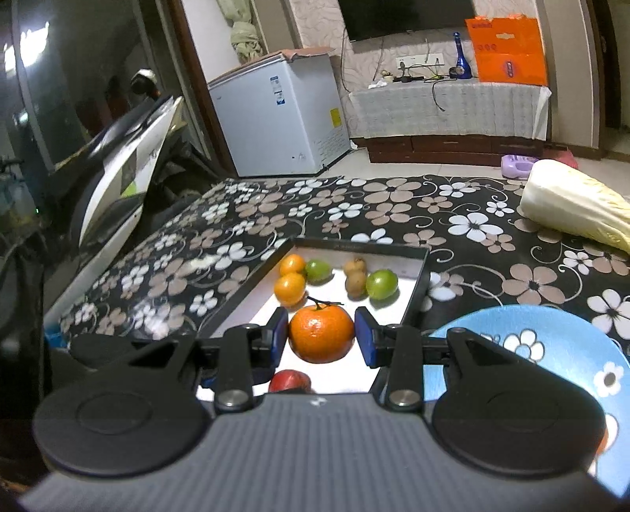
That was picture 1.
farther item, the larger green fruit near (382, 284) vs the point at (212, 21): the point at (212, 21)
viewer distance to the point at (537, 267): 26.2 cm
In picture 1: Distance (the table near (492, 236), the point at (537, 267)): 8.0 cm
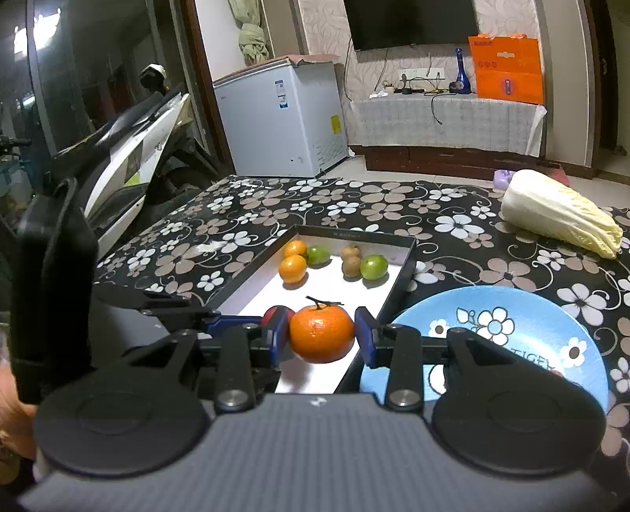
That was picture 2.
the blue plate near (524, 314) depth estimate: 22.1 cm
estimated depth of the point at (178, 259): 48.6 cm
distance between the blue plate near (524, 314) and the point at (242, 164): 236.9 cm
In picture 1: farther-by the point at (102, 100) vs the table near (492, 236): 138.3 cm
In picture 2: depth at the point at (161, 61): 171.7 cm
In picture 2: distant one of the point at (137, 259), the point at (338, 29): the point at (338, 29)
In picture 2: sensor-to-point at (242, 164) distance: 231.9 cm
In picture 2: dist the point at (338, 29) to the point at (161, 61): 141.6 cm
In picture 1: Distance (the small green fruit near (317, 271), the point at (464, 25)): 196.9 cm
